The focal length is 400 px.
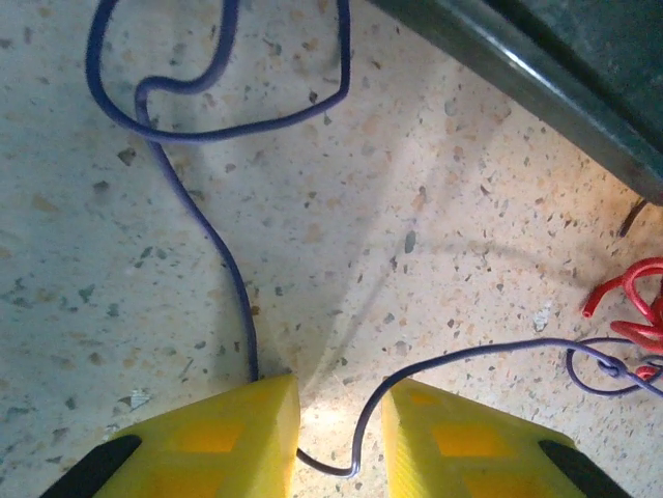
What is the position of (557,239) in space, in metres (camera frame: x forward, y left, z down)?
(0.126, -0.071, -0.003)

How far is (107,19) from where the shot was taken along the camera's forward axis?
2.48 inches

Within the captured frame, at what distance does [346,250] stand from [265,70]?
0.041m

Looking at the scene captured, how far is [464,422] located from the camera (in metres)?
0.070

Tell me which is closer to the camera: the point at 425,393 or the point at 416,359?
the point at 425,393

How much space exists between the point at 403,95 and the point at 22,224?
0.253ft

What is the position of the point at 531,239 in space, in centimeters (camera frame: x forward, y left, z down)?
(12.0, -6.0, -0.3)

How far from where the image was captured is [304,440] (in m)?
0.099

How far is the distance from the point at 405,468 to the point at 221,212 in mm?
58

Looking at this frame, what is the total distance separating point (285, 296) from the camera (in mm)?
88

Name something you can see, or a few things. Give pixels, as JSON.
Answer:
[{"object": "dark blue wire", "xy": [223, 249]}, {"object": "black bin", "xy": [539, 73]}]

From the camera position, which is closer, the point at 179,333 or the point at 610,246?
the point at 179,333

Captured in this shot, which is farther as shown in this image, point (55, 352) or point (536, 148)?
point (536, 148)

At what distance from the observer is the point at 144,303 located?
0.247ft

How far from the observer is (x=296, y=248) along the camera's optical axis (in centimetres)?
8.7

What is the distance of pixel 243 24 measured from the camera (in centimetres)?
7.2

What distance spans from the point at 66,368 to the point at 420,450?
0.063 m

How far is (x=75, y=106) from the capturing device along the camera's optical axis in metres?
0.064
